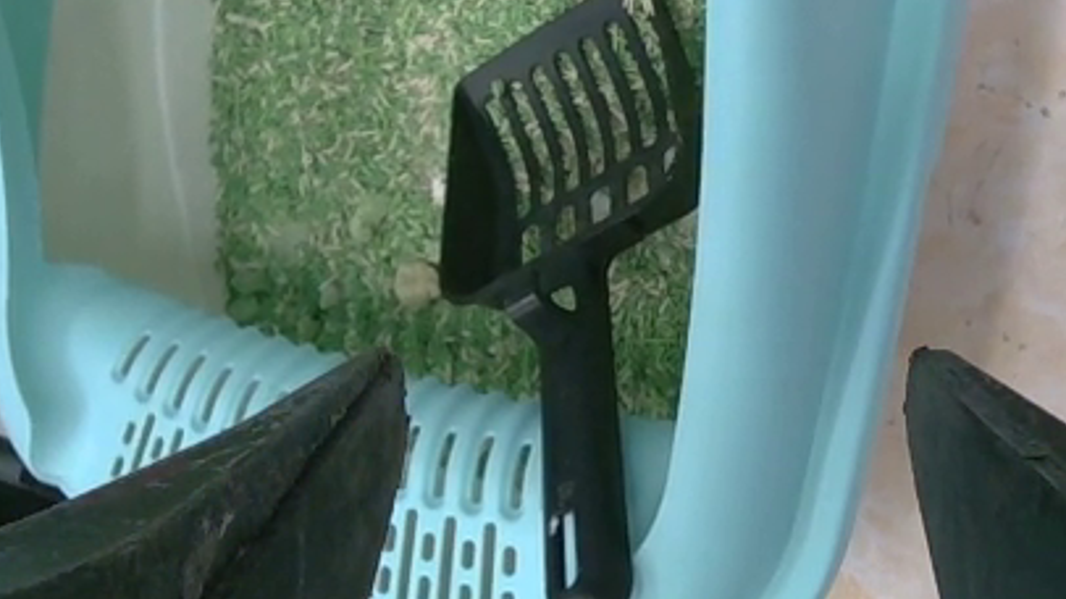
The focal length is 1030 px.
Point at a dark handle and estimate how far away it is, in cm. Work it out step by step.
Pixel: (592, 571)
Endpoints: (544, 454), (620, 448)
Apparent size = sqrt((620 - 544)^2 + (454 - 448)^2) = 76 px
Physical size ≈ 2.0 cm
Depth = focal length * physical size / apparent size = 1030 * 2.0 / 76 = 27.1 cm
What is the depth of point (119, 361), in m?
0.350
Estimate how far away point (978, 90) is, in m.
0.338
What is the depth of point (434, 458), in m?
0.303
